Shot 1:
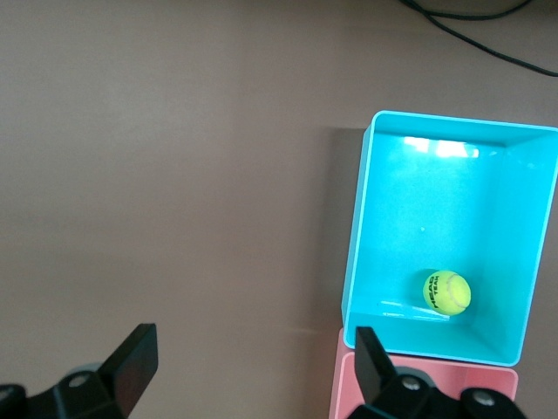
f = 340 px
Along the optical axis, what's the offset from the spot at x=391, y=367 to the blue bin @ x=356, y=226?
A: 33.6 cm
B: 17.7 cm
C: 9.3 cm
A
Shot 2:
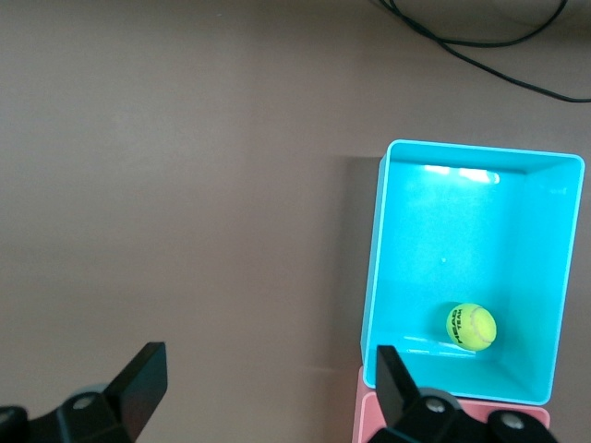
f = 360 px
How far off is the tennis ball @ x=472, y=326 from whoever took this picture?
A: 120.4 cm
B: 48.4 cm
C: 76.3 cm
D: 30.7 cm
B
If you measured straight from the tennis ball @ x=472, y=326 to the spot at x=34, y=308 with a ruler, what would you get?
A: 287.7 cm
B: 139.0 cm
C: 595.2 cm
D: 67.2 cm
D
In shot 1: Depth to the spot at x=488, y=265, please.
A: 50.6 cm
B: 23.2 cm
A
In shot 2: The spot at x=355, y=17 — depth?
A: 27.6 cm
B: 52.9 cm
B
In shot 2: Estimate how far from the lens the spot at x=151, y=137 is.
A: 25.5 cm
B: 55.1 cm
B
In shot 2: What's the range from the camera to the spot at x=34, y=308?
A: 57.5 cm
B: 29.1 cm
A
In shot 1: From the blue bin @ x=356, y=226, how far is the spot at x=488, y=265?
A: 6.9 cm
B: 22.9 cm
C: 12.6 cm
B
